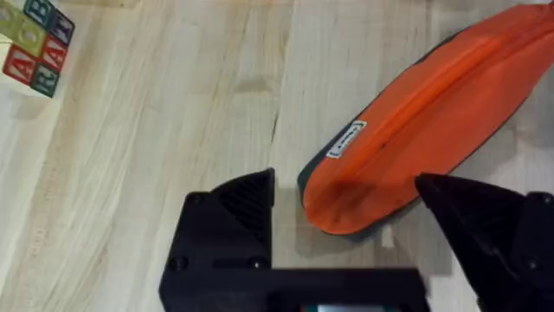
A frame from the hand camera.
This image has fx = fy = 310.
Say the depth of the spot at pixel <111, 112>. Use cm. 32.6 centimetres from the camera.
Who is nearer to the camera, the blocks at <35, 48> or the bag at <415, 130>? Should be the bag.
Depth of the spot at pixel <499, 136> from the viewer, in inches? I'd say 11.0 inches.
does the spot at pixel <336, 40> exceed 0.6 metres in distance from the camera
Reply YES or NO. NO.
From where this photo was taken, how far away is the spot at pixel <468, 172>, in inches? Estimated at 10.8 inches.
